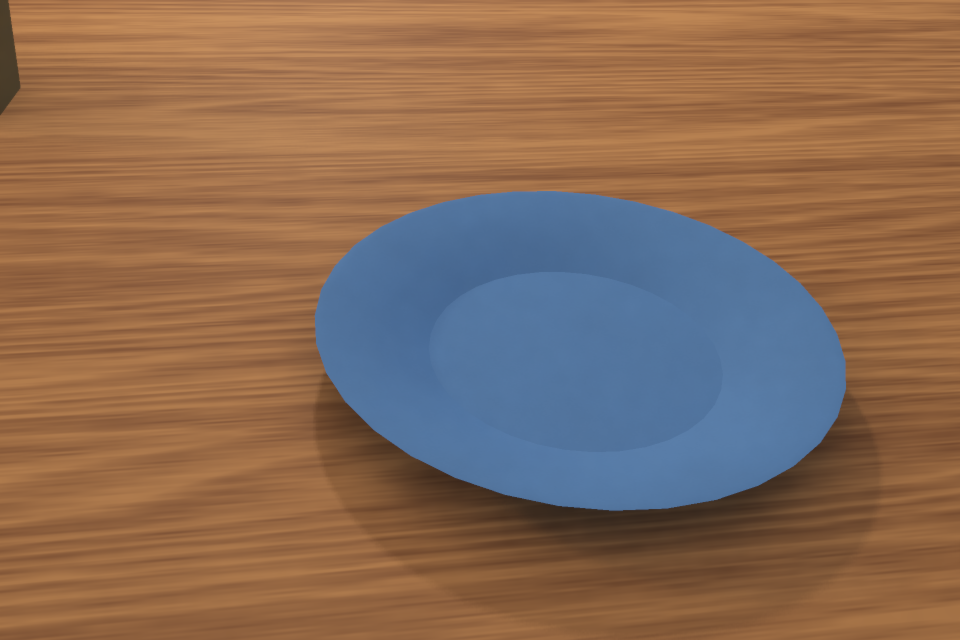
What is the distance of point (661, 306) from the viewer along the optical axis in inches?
19.07

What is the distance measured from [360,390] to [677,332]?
0.125m

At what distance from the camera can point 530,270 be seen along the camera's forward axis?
1.629 feet

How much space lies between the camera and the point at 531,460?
40.0 cm

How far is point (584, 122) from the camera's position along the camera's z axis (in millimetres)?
610

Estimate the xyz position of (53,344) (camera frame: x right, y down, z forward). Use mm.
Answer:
(-145, 8, 446)

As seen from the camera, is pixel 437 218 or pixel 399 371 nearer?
pixel 399 371

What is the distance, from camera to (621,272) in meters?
0.498

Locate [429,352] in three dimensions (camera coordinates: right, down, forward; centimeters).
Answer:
(-1.7, 1.1, 45.1)

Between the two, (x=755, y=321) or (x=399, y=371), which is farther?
(x=755, y=321)

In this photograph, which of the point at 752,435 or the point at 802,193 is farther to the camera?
the point at 802,193

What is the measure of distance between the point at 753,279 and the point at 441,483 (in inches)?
6.07

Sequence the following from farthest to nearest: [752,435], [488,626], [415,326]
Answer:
1. [415,326]
2. [752,435]
3. [488,626]

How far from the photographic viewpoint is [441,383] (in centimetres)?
43.8

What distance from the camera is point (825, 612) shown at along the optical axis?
37.3 cm

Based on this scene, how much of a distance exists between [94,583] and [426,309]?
158mm

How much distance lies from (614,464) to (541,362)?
0.060 meters

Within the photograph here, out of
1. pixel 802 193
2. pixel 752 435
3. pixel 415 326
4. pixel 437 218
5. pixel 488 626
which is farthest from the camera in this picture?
pixel 802 193

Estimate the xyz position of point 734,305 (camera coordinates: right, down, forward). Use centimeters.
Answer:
(9.3, -0.5, 47.8)

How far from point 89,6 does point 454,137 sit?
22.3cm

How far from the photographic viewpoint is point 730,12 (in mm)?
733

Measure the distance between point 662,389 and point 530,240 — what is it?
0.299ft

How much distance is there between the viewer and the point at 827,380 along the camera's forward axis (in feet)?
1.430
